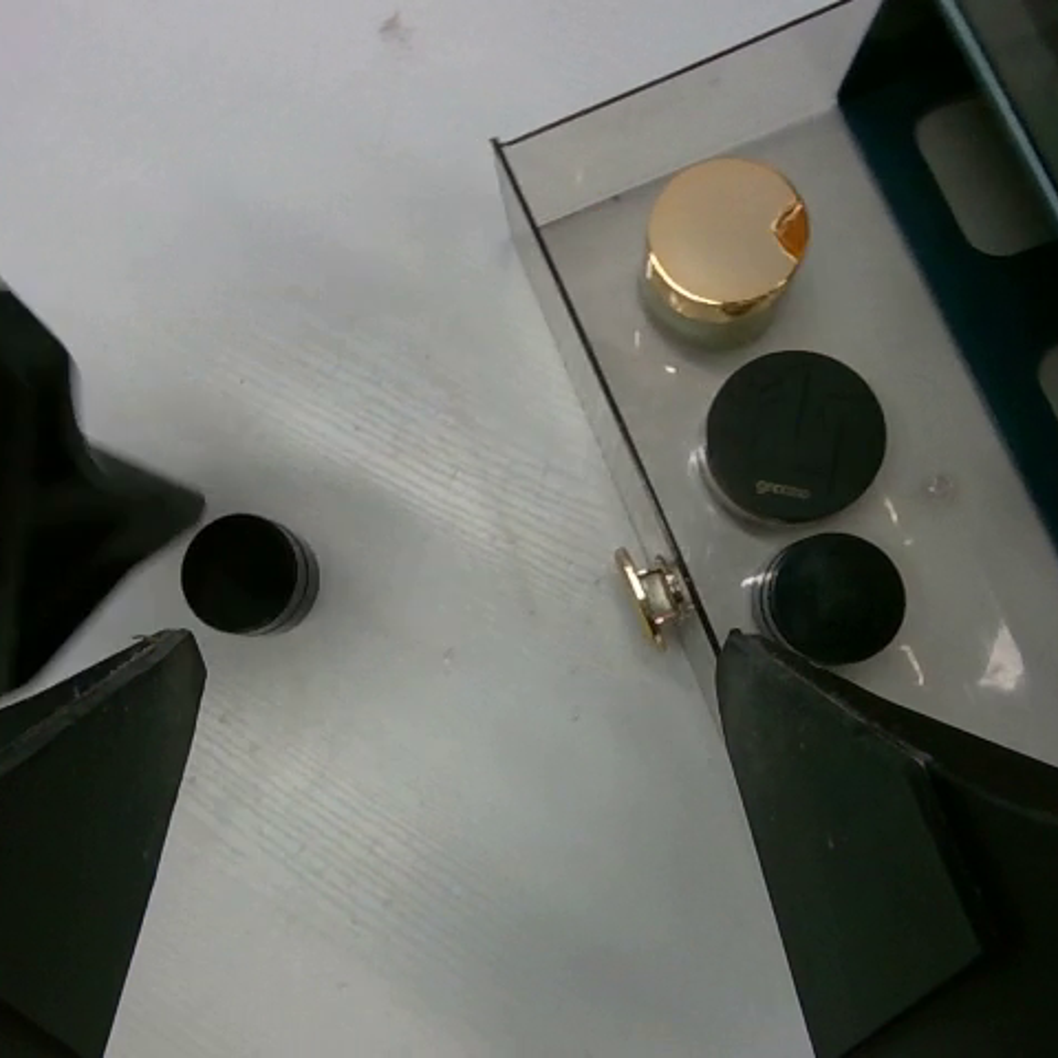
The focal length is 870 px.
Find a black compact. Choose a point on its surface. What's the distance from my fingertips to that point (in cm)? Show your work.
Where the fingertips would meet: pixel (453, 647), depth ≈ 14.9 cm
Black compact: pixel (792, 452), depth ≈ 30.4 cm
Forward = object depth - fingertip depth = 30.4 - 14.9 = 15.5 cm
Right of the fingertips ≈ 11.9 cm
Down from the fingertips ≈ -4.6 cm
Distance = √(forward² + right² + down²) = √(15.5² + 11.9² + (-4.6)²) = 20.1 cm
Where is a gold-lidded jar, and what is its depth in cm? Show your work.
Location: (728, 225)
Edge pixels: (652, 212), (788, 285)
Span in the image = √((788 - 652)² + (285 - 212)²) = 154 px
Real span ≈ 5.3 cm
Distance = focal length × real span / span in the image = 870 × 5.3 / 154 = 29.9 cm
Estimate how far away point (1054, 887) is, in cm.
6.3
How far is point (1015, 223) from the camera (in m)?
0.335
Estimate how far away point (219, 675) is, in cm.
34.7
